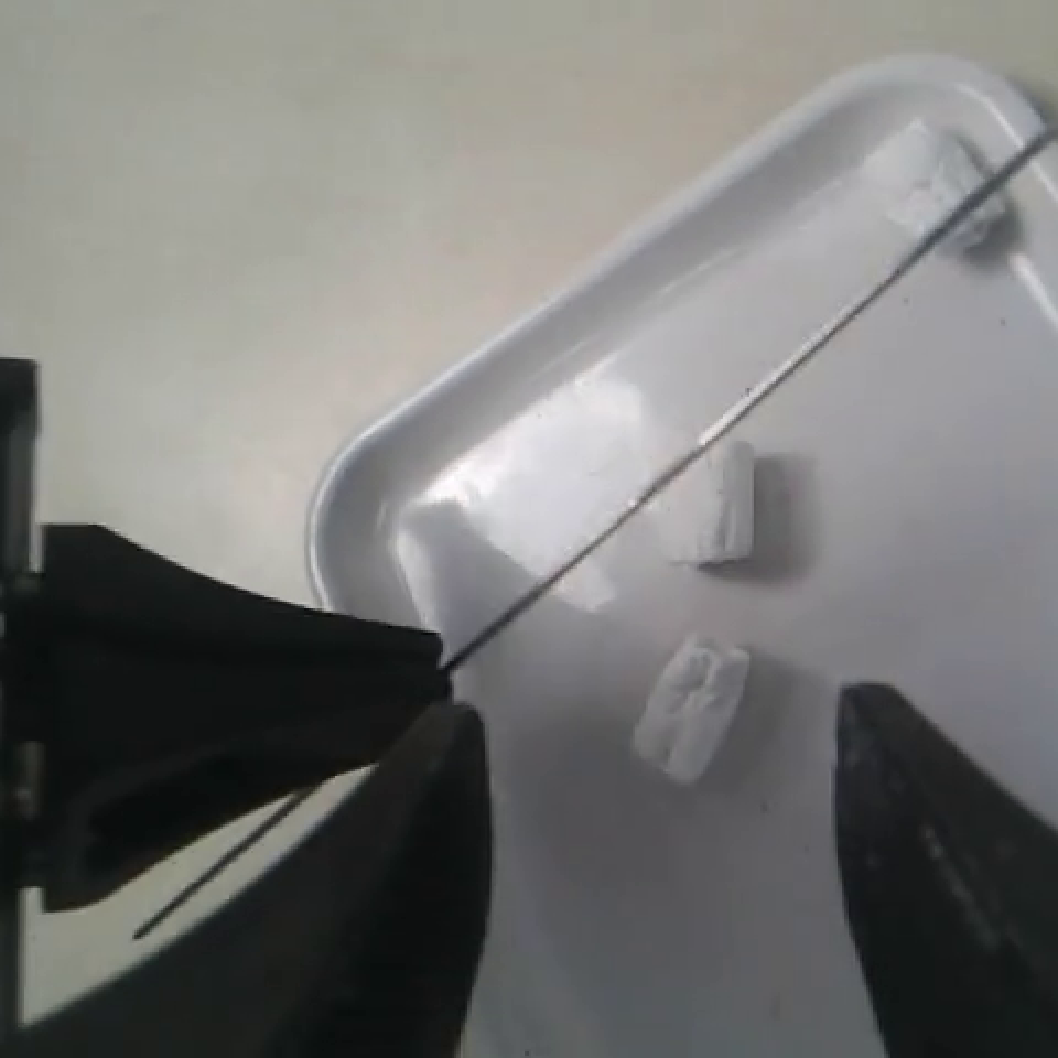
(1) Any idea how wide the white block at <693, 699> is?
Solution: Around 0.7 in
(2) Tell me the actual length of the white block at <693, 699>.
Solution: Around 1.2 in
